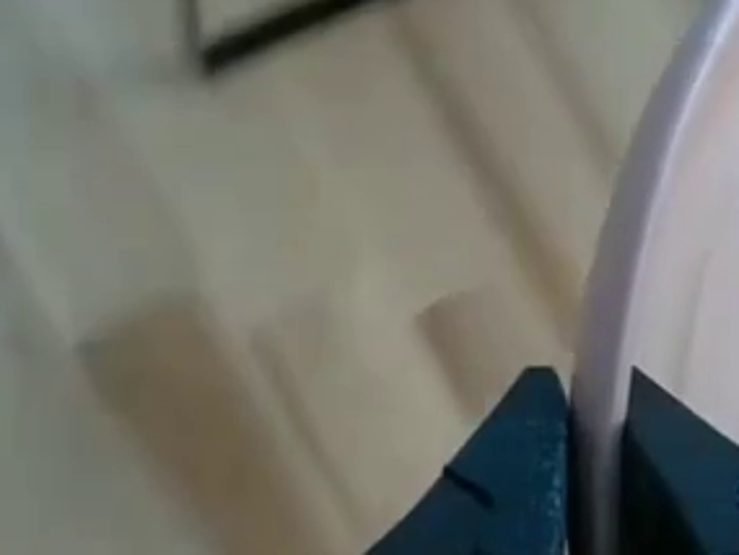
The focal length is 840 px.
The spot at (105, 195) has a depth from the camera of 0.264 m.
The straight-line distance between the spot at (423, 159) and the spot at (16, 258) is 0.126 m.
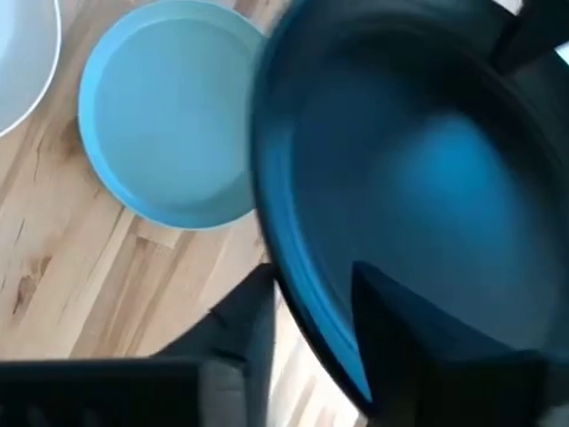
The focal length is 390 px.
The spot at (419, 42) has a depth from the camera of 0.163 m.
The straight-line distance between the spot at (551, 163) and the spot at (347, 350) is 0.147 m.
